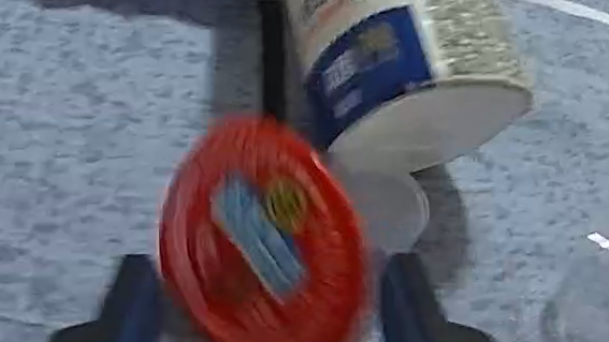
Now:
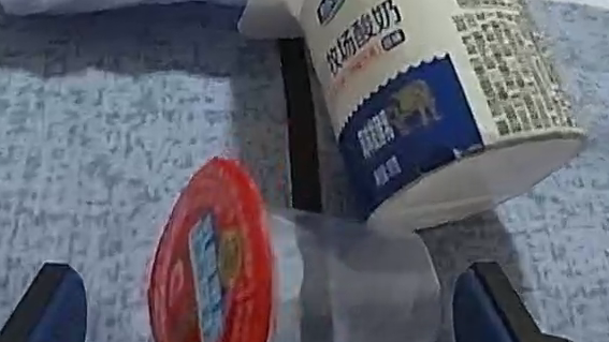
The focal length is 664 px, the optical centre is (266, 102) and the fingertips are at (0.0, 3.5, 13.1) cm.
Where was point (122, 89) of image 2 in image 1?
[114, 26]
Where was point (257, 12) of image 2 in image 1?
out of view
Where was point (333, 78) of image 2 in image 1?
[305, 26]
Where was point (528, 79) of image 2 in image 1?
[480, 34]
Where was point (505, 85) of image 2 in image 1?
[458, 35]
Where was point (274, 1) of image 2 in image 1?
out of view
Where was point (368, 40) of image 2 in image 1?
out of view
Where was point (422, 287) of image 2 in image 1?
[373, 219]
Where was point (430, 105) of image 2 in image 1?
[390, 45]
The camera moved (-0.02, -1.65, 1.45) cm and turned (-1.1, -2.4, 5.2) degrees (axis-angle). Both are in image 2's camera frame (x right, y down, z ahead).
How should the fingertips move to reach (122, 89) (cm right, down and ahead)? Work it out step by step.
Same point in image 1: (114, 26)
Lens distortion: small
Without the rotation = (114, 26) rotated by (1.1, 2.4, -5.2) degrees = (136, 27)
Parallax in y = 27 - 89 = -62 px
Pixels from centre = 27 - 102 = -75 px
Depth = (focal length × move down - pixels from centre × move ahead) / parallax = (664 × (-1.65) - (-75) × 1.45) / (-62) = (-1095.6 - (-108.75)) / (-62) = -986.85 / (-62) = 15.9 cm
Right of the camera = (x - centre x) × depth / focal length = (122 - 266) × 15.9 / 664 = -3.4 cm
Down from the camera = (y - centre y) × depth / focal length = (89 - 102) × 15.9 / 664 = -0.3 cm
Offset = (right, down, depth) - fingertips = (-3.4, -0.3, 15.9) - (0.0, 3.5, 13.1) = (-3.4, -3.8, 2.8) cm
Is that point where the fingertips would close? no
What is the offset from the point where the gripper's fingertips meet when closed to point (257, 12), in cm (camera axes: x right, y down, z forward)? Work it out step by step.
Same point in image 1: out of view, so can't triangulate
Estimated depth ≈ 15.5 cm
Right of the camera = (x - centre x) × depth / focal length = (257 - 266) × 15.5 / 664 = -0.2 cm
Down from the camera = (y - centre y) × depth / focal length = (12 - 102) × 15.5 / 664 = -2.1 cm
Offset = (right, down, depth) - fingertips = (-0.2, -2.1, 15.5) - (0.0, 3.5, 13.1) = (-0.2, -5.6, 2.4) cm
Is that point where the fingertips would close? no
